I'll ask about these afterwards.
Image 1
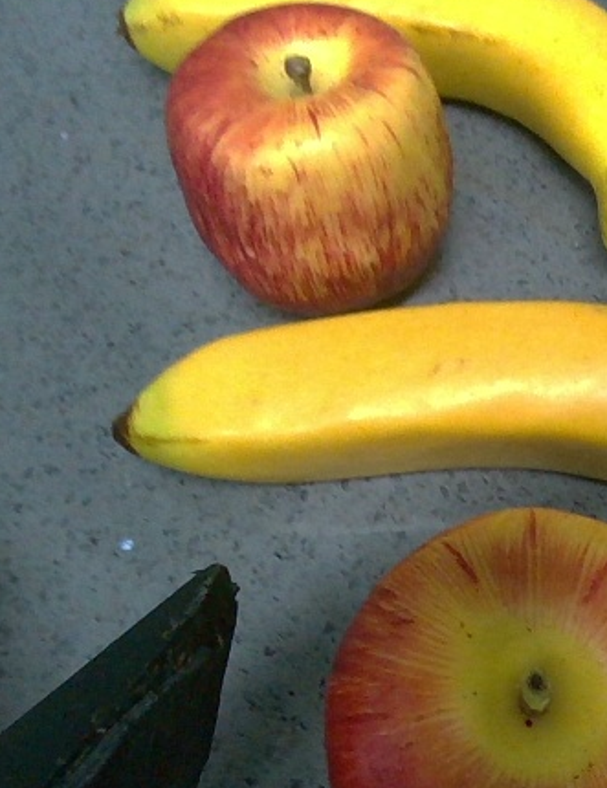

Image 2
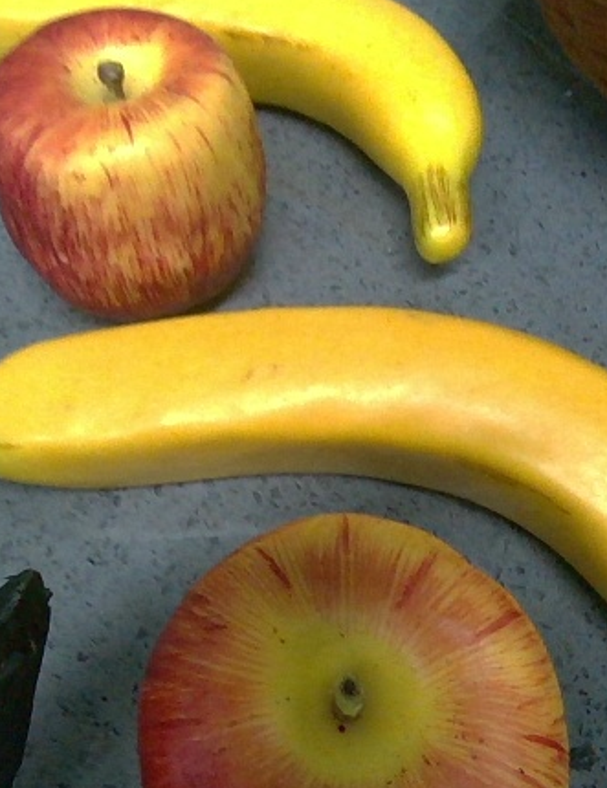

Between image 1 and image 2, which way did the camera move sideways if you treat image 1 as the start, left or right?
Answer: Right
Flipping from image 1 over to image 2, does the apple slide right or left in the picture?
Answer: Left
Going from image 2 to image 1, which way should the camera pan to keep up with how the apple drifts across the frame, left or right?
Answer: Right
